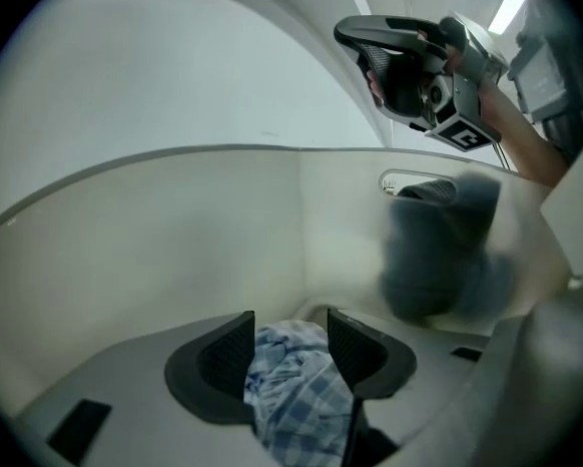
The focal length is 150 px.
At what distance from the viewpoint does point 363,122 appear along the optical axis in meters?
0.861

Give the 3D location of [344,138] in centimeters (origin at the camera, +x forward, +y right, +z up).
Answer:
(63.3, 24.7, 44.9)

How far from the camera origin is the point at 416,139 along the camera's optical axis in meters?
2.882

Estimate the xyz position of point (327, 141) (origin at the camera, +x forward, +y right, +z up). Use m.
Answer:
(0.507, 0.131, 0.339)

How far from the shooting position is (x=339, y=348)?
0.236 feet

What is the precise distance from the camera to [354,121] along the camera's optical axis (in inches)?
27.47

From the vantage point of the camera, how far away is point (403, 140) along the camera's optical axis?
3.084m

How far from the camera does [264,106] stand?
0.256m

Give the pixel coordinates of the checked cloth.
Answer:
(294, 397)

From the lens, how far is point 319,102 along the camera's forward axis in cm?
38.5

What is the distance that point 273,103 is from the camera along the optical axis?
0.268 meters

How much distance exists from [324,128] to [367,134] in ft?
2.823
